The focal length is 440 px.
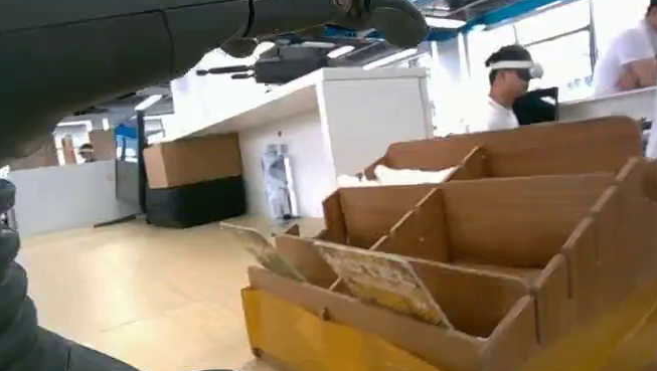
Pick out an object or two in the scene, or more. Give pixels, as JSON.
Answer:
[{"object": "cards", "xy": [379, 281]}]

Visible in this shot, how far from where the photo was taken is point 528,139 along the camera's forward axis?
0.273m

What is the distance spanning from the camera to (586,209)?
0.209 metres

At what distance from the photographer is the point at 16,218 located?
1.361 metres

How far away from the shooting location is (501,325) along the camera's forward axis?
15.1 centimetres

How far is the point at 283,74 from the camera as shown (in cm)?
68.5

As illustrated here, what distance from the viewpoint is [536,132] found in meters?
0.267
